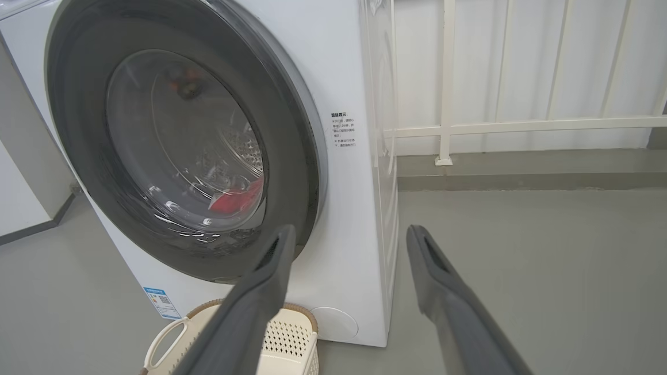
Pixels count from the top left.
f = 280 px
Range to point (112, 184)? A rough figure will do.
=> 54 cm
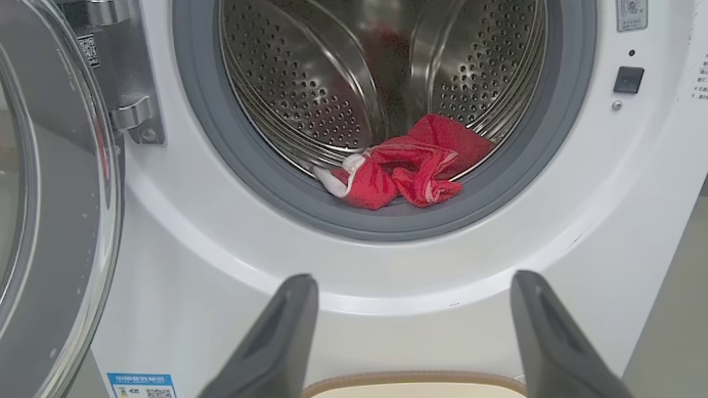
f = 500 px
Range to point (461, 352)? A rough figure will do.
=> 54 cm
